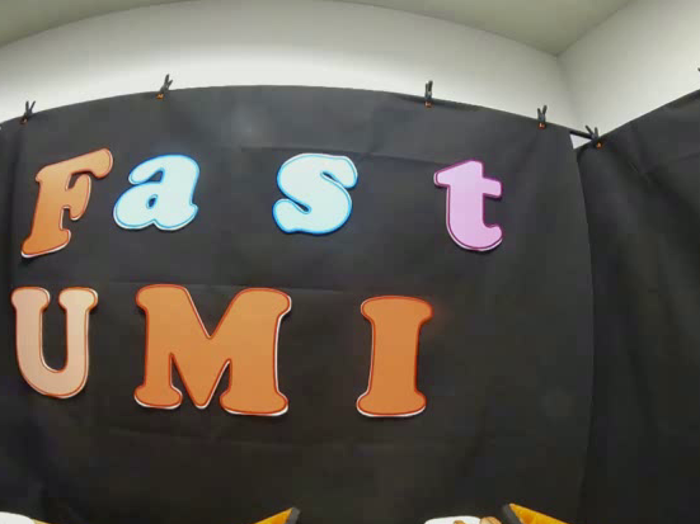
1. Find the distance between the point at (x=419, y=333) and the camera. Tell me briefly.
Approximately 91.1 centimetres.
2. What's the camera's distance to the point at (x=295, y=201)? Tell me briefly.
Roughly 96.1 centimetres from the viewpoint.
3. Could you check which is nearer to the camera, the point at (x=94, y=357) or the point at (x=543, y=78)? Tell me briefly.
The point at (x=94, y=357) is nearer the lens.
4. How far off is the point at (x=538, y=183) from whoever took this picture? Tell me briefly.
It's about 105.4 centimetres away.
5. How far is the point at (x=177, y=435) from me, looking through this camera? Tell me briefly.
Maybe 79.5 centimetres.
